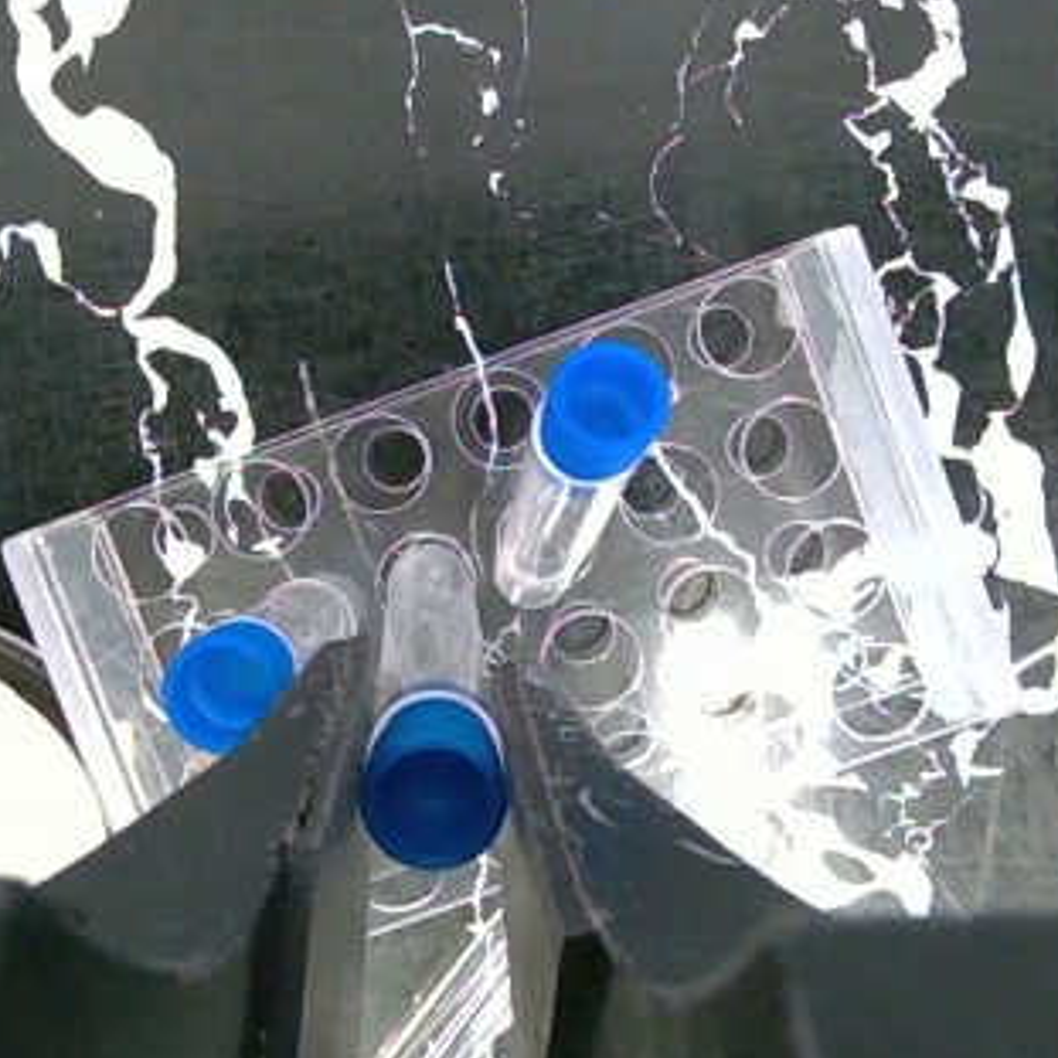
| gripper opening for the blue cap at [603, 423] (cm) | 1.3 |
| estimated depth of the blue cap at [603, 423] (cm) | 14.1 |
